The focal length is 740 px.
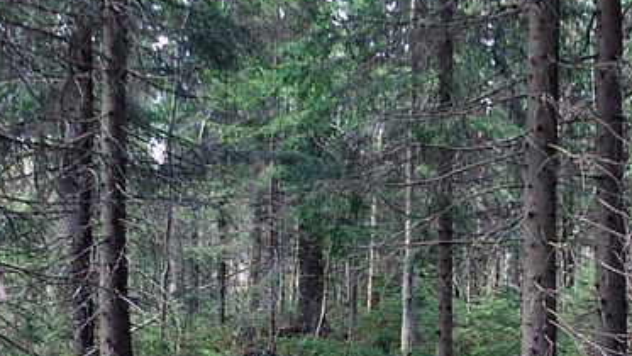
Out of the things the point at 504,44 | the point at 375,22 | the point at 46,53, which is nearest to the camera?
the point at 46,53

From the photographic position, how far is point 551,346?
25.8 ft

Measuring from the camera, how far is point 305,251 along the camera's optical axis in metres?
18.9

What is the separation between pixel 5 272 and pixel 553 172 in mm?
5531

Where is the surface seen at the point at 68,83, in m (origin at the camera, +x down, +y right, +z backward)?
(-0.82, -2.16, -6.83)

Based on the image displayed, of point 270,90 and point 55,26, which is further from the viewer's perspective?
point 270,90

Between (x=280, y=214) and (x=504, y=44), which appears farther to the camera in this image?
(x=280, y=214)

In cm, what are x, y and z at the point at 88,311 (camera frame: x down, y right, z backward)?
(221, -372, -1253)

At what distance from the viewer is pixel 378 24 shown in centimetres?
943

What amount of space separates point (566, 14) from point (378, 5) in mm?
5729

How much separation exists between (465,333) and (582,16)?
9624 mm

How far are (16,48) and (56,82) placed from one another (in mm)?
1492

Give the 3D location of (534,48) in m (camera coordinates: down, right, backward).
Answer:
(-1.47, 2.48, -8.24)

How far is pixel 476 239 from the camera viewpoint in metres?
8.45

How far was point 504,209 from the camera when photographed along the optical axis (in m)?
11.8

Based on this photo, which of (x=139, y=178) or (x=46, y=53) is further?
(x=139, y=178)

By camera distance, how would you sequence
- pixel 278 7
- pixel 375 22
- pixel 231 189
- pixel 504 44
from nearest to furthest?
pixel 375 22, pixel 504 44, pixel 231 189, pixel 278 7

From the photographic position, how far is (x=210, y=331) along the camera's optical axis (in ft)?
59.3

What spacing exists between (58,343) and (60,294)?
353 centimetres

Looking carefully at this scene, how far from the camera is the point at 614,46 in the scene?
8.76m

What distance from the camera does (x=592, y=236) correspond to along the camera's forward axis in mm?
9058

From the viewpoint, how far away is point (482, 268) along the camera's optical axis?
1681 centimetres

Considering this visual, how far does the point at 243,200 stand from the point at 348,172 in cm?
312
